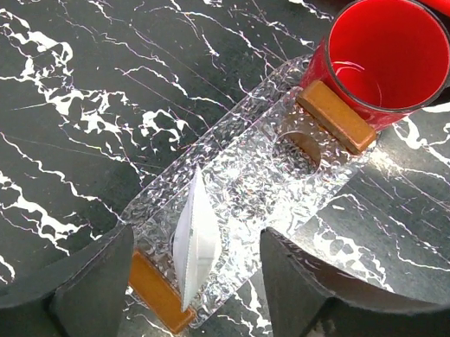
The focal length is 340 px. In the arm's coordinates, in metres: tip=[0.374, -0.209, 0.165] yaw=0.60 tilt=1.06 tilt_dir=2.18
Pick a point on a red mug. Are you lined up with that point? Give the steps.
Red mug: at (385, 58)
Where the gripper would land if lowered vertically: (195, 235)
Error right in the image ≈ 0.156 m
Error up in the image ≈ 0.155 m
Image right, in the arm's axes = (cos(yaw), sin(yaw)) = (cos(0.60), sin(0.60)) = (0.825, 0.565)
Image up, in the arm's axes = (-sin(yaw), cos(yaw)) = (-0.565, 0.825)
Move = error right × image right + error up × image up = 0.156 × (0.825, 0.565) + 0.155 × (-0.565, 0.825) = (0.041, 0.216) m
New position = tip + move = (0.374, -0.209) + (0.041, 0.216) = (0.415, 0.007) m
Distance to move = √(0.041² + 0.216²) = 0.220 m
Lined up (within 0.02 m)? 0.220 ≥ 0.02, so no
